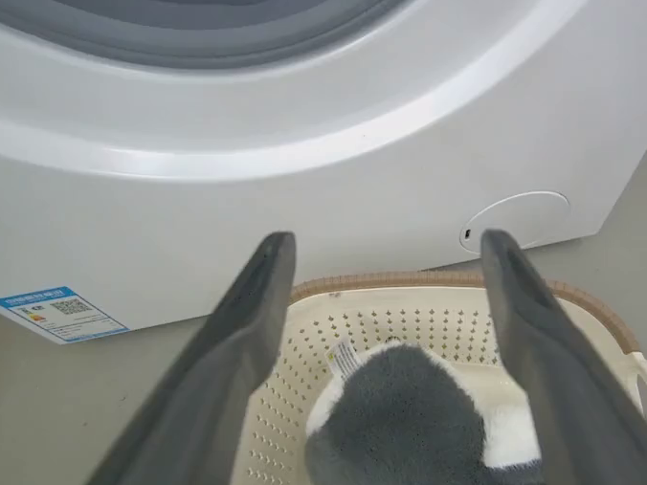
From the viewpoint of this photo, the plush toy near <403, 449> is 13 inches away.
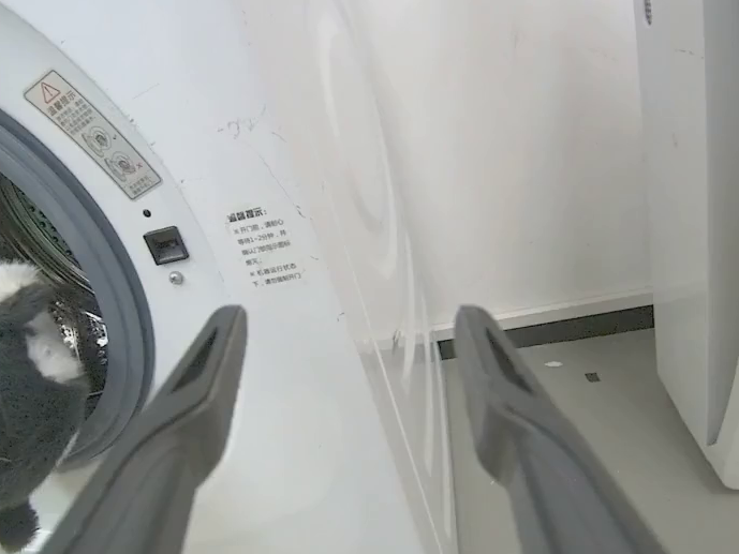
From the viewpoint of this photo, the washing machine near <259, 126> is 10 inches away.
